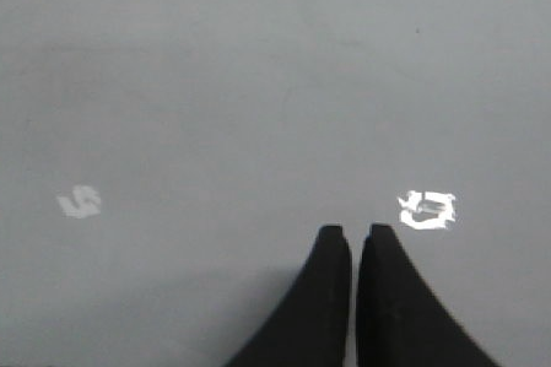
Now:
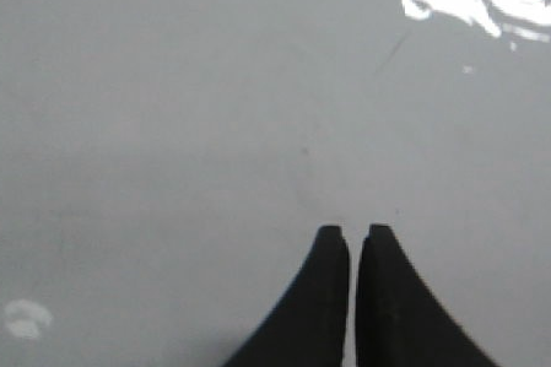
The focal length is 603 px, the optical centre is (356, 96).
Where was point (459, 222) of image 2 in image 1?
[493, 52]
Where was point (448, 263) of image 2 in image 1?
[481, 96]
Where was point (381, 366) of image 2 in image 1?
on the gripper
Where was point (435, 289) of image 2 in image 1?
[466, 124]
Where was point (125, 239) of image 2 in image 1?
[123, 84]
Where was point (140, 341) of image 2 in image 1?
[151, 189]
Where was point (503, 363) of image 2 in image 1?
[543, 199]
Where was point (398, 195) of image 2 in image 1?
[422, 26]
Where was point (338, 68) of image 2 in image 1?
out of view
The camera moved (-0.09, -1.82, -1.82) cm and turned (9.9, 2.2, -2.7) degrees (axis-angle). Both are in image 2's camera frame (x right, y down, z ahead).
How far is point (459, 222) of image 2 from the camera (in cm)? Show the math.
In image 1: (493, 52)
Lens distortion: small
With the camera's turn undone = (493, 52) rotated by (-9.9, -2.2, 2.7) degrees = (469, 162)
Parallax in y = 162 - 222 = -60 px
Pixels from centre = 162 - 96 = 66 px
Depth = (focal length * move down - pixels from centre * move ahead) / parallax = (603 * (-1.82) - 66 * (-1.82)) / (-60) = (-1097.46 - (-120.12)) / (-60) = -977.34 / (-60) = 16.3 cm
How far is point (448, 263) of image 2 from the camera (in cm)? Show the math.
In image 1: (481, 96)
Lens distortion: small
With the camera's turn undone = (481, 96) rotated by (-9.9, -2.2, 2.7) degrees = (456, 206)
Parallax in y = 206 - 263 = -57 px
Pixels from centre = 206 - 96 = 110 px
Depth = (focal length * move down - pixels from centre * move ahead) / parallax = (603 * (-1.82) - 110 * (-1.82)) / (-57) = (-1097.46 - (-200.2)) / (-57) = -897.26 / (-57) = 15.7 cm
